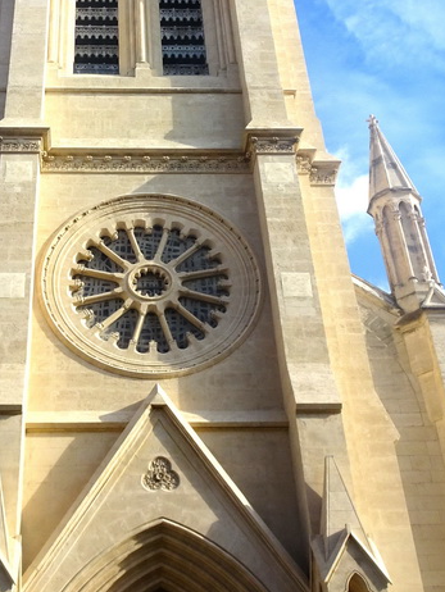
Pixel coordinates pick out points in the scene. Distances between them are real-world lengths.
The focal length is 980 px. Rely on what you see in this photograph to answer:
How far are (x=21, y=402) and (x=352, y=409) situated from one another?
4.83 m

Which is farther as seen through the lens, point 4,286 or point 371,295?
point 371,295

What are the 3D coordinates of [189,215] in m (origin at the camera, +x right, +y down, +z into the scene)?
(-0.56, -1.35, 16.51)

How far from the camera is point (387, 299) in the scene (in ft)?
62.6

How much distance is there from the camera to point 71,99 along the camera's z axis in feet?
58.1

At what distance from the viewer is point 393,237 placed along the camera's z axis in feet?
65.3

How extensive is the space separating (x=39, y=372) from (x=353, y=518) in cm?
498

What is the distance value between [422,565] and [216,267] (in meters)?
5.67

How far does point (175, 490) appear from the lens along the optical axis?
13161mm

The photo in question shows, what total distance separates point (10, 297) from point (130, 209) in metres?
3.09

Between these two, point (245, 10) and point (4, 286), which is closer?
point (4, 286)

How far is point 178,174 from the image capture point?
55.3 feet

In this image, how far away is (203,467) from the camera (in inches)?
526

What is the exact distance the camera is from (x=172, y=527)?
12823 mm

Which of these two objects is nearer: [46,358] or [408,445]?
[46,358]

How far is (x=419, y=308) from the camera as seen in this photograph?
18322mm

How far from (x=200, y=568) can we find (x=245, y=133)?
7428 millimetres

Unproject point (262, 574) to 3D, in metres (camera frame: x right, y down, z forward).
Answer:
(0.47, 3.43, 12.58)

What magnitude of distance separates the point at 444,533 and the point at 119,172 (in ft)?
26.0

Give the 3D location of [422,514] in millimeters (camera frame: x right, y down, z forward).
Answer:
(3207, 3514, 16667)

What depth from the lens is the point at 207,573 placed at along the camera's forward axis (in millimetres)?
12708
